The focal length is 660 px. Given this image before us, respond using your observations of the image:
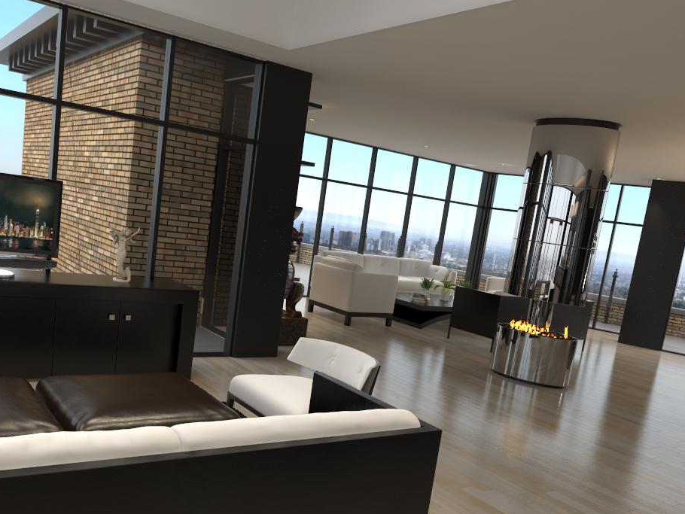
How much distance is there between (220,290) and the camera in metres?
6.24

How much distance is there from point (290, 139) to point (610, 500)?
13.5 feet

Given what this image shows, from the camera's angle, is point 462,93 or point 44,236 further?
point 462,93

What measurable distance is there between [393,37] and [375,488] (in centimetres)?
344

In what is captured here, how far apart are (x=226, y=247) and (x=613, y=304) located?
29.2 feet

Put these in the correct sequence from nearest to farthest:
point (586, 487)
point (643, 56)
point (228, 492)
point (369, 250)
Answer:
point (228, 492), point (586, 487), point (643, 56), point (369, 250)

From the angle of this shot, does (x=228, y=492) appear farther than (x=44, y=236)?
No

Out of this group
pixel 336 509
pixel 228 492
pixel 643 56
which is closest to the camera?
pixel 228 492

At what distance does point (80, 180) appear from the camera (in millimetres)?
5390

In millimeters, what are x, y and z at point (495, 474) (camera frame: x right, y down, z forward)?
(979, 1384, 4139)

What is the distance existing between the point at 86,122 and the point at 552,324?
21.7 feet

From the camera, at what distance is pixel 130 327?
5.05 metres

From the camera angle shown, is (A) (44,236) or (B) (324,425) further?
(A) (44,236)

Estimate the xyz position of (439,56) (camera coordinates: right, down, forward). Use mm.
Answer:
(722, -1482, 5144)

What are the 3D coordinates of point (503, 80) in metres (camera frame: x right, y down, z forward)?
(1.32, -1.43, 5.66)

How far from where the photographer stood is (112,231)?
510cm

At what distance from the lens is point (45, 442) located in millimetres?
1689

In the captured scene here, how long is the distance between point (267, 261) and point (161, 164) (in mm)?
1341

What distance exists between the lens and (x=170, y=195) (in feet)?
19.2

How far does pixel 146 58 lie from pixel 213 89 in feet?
2.05

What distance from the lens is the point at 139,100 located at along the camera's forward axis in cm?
560

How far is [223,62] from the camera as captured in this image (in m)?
5.99

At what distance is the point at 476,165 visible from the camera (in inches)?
511
